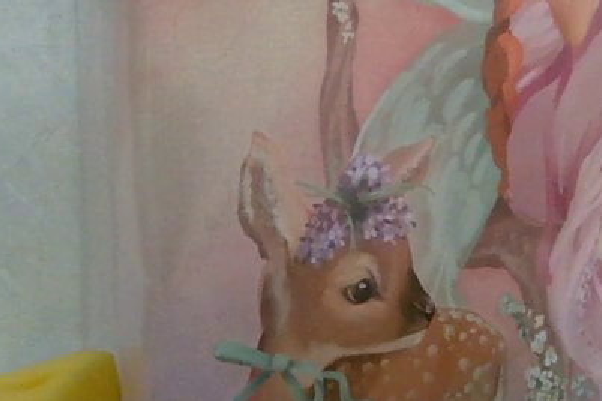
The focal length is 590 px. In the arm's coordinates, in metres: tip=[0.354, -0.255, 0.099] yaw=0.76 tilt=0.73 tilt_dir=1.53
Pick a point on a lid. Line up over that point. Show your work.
Lid: pixel (221, 21)
Spot straight below the gripper: (367, 381)
Error right in the picture ≈ -0.027 m
Error up in the picture ≈ 0.051 m
Picture right, in the arm's axes = (cos(yaw), sin(yaw)) = (cos(0.76), sin(0.76)) = (0.725, 0.689)
Picture up, in the arm's axes = (-sin(yaw), cos(yaw)) = (-0.689, 0.725)
Move = error right × picture right + error up × picture up = -0.027 × (0.725, 0.689) + 0.051 × (-0.689, 0.725) = (-0.055, 0.018) m
Target = tip + move = (0.354, -0.255) + (-0.055, 0.018) = (0.299, -0.237) m
Length of the move = √((-0.055)² + 0.018²) = 0.058 m
Lined up before the move (within 0.02 m)? 0.058 ≥ 0.02, so no
